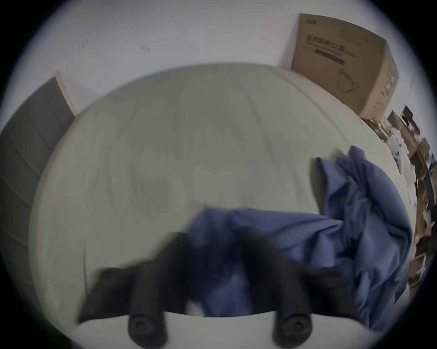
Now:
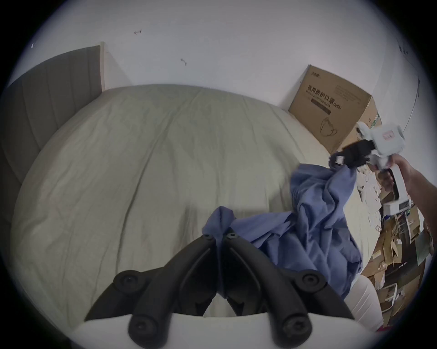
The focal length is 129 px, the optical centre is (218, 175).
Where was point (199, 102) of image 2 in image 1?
[165, 86]
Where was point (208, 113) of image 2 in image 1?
[174, 97]
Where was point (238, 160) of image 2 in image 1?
[222, 176]
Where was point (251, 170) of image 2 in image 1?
[253, 193]
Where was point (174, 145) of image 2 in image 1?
[113, 177]
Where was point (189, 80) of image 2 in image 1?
[159, 66]
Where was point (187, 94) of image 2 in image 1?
[154, 82]
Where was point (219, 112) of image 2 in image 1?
[192, 90]
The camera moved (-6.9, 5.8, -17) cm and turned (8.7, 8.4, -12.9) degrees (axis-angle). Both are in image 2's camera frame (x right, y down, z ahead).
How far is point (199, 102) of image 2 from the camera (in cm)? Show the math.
Match in image 1: (165, 86)
Lens distortion: too large to triangulate
Estimated depth ≈ 51.9 cm
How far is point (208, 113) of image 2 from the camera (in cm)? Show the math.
Match in image 1: (174, 97)
Lens distortion: too large to triangulate
Estimated depth ≈ 44.9 cm
